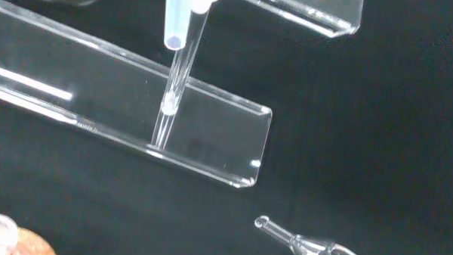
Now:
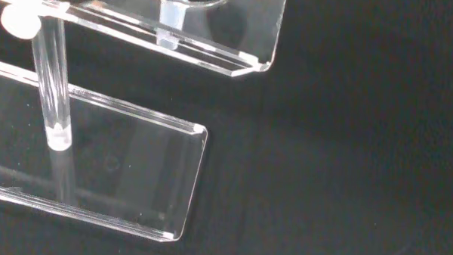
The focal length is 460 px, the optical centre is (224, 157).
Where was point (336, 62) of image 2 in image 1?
[366, 73]
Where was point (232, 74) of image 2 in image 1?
[332, 35]
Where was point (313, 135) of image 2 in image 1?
[350, 123]
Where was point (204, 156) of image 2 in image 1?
[269, 130]
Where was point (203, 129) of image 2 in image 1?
[269, 110]
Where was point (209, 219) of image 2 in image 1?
[274, 173]
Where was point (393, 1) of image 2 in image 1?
[409, 33]
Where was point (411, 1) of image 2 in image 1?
[424, 35]
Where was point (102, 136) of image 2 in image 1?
[195, 109]
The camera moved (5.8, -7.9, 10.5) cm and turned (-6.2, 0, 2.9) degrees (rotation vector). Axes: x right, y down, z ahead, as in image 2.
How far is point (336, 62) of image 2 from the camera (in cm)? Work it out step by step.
In image 1: (366, 73)
Lens distortion: small
Corrected for the turn = (366, 73) rotated by (6.2, 0, -2.9) degrees = (364, 13)
Disparity in y = 13 - 62 = -49 px
Pixels from centre = 13 - 157 = -144 px
Depth = (focal length * move down - pixels from centre * move ahead) / disparity = (460 * (-7.9) - (-144) * 10.5) / (-49) = (-3634 - (-1512)) / (-49) = -2122 / (-49) = 43.3 cm
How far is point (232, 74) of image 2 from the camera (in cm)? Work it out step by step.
In image 1: (332, 35)
Lens distortion: small
Corrected for the turn = (332, 35) rotated by (6.2, 0, -2.9) degrees = (328, -26)
Disparity in y = -26 - 74 = -100 px
Pixels from centre = -26 - 157 = -183 px
Depth = (focal length * move down - pixels from centre * move ahead) / disparity = (460 * (-7.9) - (-183) * 10.5) / (-100) = (-3634 - (-1921.5)) / (-100) = -1712.5 / (-100) = 17.1 cm
